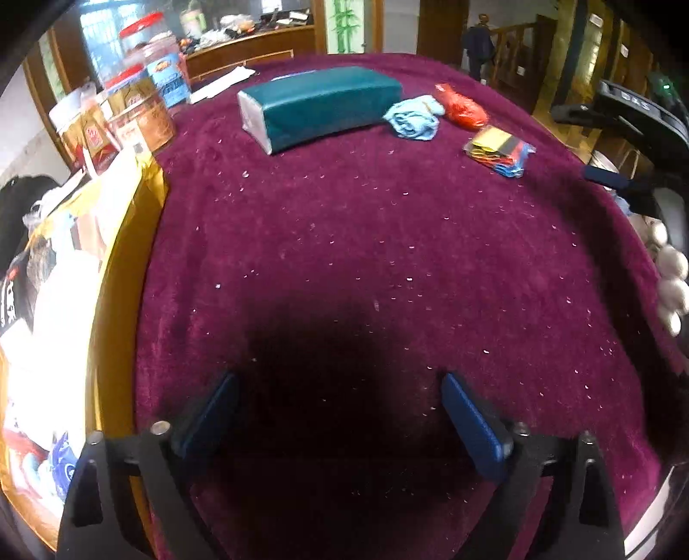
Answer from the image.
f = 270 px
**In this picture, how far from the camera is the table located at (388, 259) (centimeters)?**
14.8

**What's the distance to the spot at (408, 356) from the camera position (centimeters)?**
12.1

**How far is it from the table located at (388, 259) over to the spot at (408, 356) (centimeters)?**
5.7

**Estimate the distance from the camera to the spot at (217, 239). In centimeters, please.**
16.0

